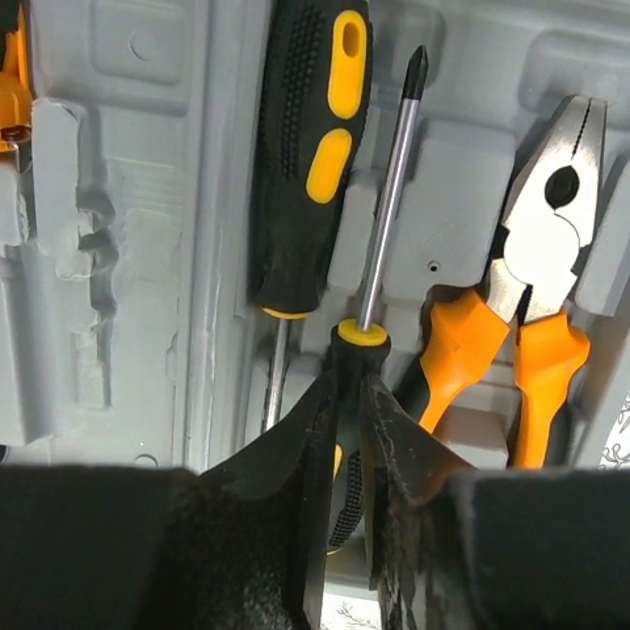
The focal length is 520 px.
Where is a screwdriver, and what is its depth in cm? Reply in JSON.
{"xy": [316, 68], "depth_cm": 12.3}
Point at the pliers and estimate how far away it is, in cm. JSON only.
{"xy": [547, 222], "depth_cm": 14.1}
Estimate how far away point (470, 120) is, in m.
0.143
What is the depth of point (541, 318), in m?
0.152
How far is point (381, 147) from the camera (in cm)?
14.6
